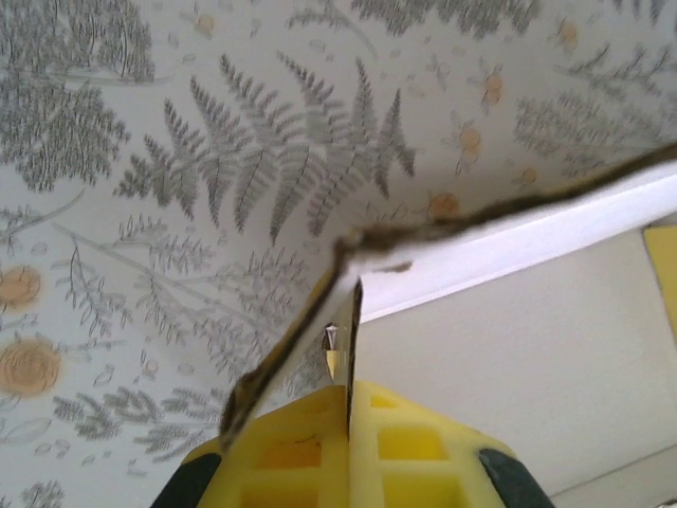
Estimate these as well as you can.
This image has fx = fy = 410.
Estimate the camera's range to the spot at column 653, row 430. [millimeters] About 240 millimeters from the camera.
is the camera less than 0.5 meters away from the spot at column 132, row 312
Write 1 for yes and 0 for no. 1
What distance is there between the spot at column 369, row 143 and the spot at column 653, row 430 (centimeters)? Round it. Roughly 24 centimeters.
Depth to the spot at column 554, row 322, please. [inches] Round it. The camera is 9 inches from the spot at column 554, row 322.
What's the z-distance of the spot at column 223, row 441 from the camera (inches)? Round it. Somewhere near 3 inches.
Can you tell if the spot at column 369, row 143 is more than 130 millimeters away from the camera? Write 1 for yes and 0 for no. 1
